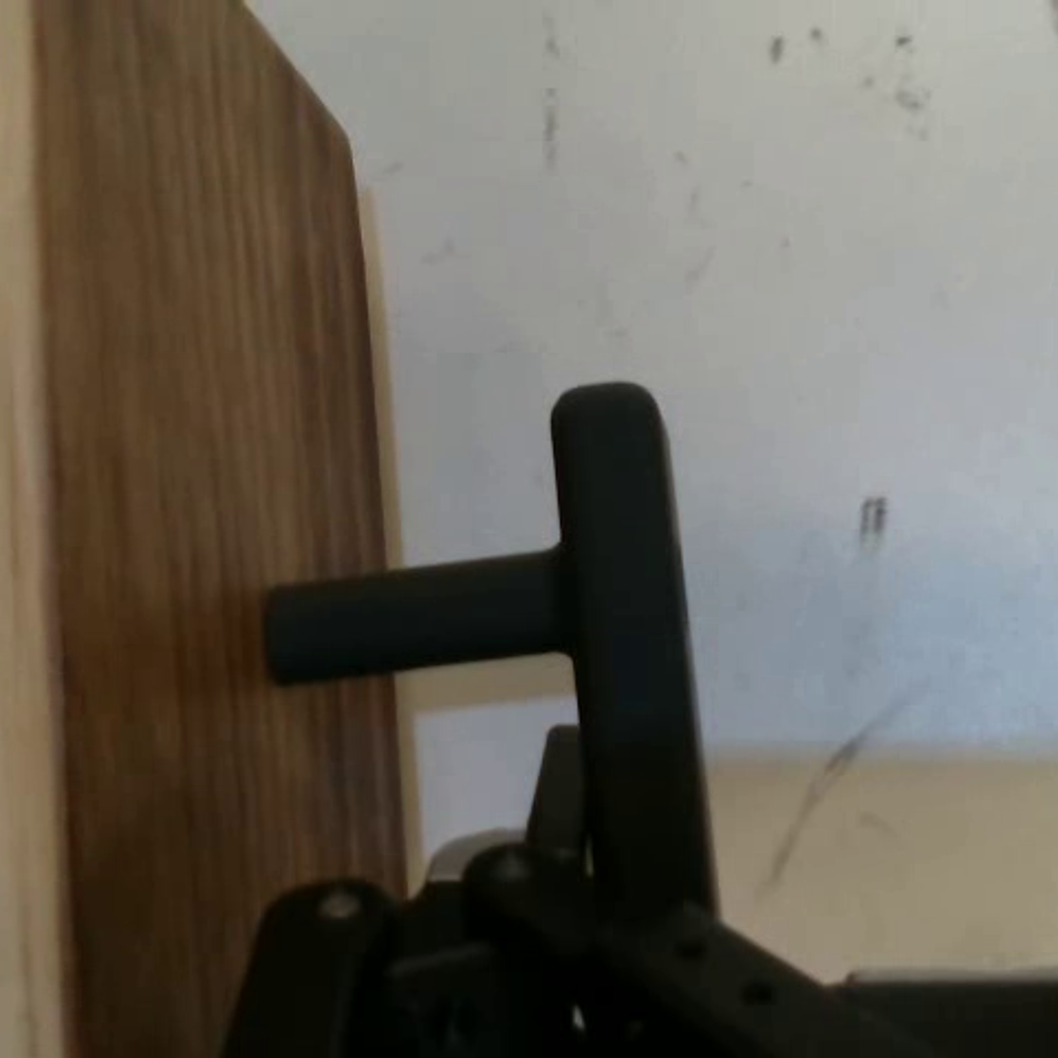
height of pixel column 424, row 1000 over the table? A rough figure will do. ~5 in.
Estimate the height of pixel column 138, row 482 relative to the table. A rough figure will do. ~4 in.
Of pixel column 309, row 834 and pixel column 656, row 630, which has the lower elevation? Pixel column 309, row 834.
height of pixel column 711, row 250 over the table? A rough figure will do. ~0 in.
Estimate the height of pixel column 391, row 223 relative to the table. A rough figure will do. ~0 in.
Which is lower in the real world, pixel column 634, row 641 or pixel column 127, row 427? Pixel column 634, row 641.
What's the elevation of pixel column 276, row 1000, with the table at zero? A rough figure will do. ~5 in.
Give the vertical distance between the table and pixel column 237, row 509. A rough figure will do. ~3 in.
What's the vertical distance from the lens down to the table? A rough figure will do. ~9 in.
